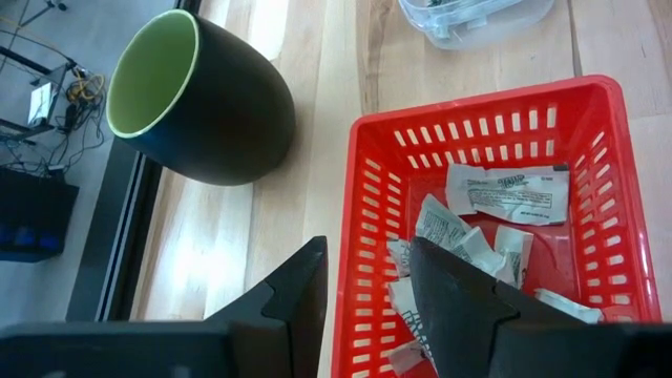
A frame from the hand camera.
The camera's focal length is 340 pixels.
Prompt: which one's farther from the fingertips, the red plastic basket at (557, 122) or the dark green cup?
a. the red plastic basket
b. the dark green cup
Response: b. the dark green cup

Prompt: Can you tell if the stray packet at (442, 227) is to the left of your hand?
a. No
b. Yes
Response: a. No

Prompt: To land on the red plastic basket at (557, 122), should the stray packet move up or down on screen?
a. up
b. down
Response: a. up

